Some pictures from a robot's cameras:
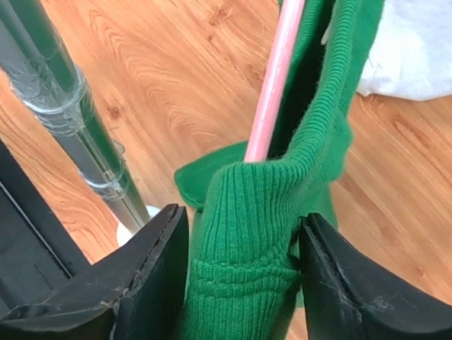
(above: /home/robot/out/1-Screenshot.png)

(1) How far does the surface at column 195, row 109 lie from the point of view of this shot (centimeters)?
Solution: Roughly 55.8 cm.
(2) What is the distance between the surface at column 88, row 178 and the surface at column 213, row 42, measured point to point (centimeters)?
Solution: Around 35.2 cm.
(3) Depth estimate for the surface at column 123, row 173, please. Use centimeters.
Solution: 27.9 cm or so.
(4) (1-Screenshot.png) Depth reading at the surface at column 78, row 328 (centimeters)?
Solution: 5.8 cm from the camera.
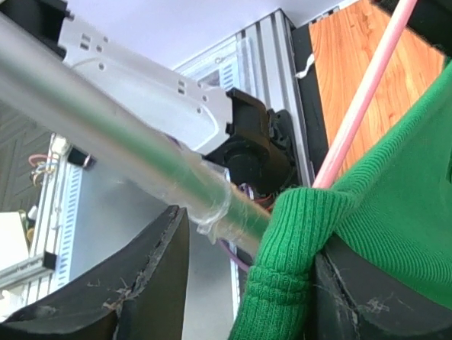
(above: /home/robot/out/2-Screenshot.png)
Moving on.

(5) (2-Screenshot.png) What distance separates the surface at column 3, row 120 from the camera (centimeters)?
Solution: It's 339.7 cm away.
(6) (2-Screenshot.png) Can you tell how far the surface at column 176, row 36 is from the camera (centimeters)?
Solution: Close to 86.4 cm.
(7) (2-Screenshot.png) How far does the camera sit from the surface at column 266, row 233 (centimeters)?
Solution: Its depth is about 11.8 cm.
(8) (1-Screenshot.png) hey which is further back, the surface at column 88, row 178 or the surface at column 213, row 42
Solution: The surface at column 213, row 42 is further away.
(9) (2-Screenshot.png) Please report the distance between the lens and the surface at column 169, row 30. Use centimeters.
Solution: That's 85.4 cm.
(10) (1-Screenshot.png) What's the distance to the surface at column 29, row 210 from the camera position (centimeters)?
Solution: 53.1 cm, roughly.
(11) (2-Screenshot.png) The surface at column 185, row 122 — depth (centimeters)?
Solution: Depth: 51.8 cm.
